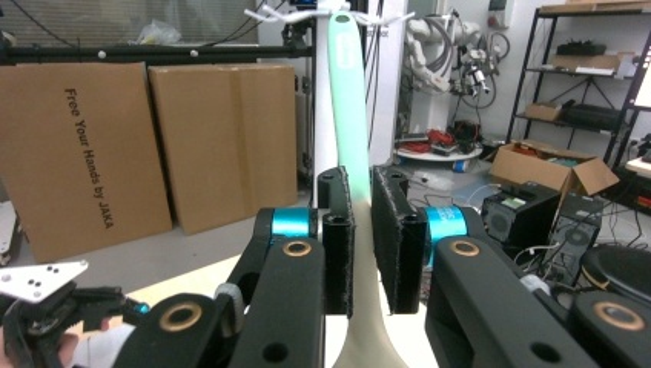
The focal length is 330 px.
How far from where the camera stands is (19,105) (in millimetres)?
1411

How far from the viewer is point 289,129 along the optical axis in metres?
2.076

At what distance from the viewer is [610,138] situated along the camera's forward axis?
7.382 feet

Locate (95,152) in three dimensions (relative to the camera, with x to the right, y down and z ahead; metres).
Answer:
(-1.128, -0.153, 1.633)

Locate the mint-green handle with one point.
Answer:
[350, 115]

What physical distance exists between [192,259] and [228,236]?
257 mm

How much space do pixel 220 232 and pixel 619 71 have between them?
2.876 m

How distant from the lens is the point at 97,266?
1688 mm

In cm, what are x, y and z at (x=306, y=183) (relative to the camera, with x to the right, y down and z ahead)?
(-14.2, -0.3, 254.7)

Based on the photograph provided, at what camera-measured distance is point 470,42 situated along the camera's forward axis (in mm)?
2868

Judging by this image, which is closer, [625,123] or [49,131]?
[49,131]

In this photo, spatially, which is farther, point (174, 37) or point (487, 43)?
point (487, 43)

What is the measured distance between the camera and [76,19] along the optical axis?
192.2 cm

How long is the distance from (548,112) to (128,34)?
303.0 centimetres

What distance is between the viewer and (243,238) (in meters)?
1.932

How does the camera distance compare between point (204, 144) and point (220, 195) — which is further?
point (220, 195)

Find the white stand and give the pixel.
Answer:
(321, 14)

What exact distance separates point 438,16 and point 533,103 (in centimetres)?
106.2

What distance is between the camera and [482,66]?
2.883 meters
